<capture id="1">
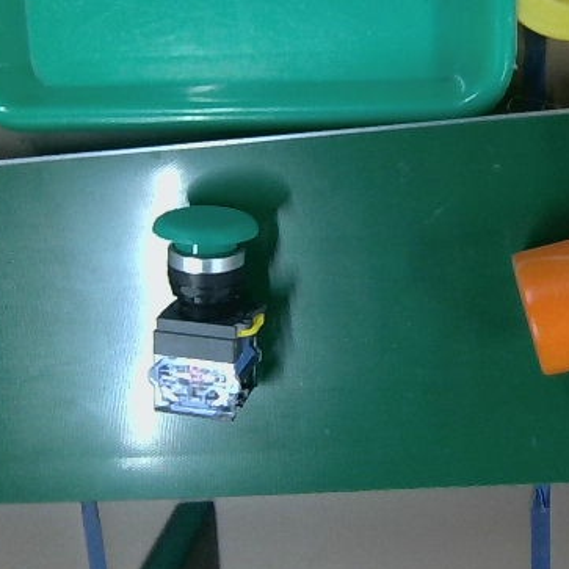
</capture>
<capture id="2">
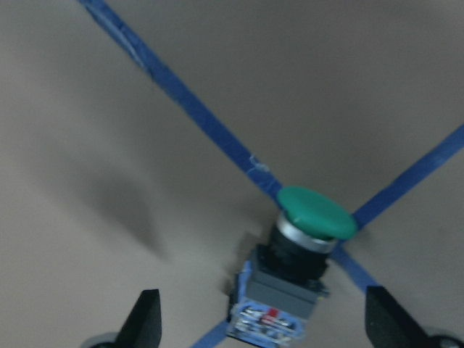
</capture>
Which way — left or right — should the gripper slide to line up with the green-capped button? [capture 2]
right
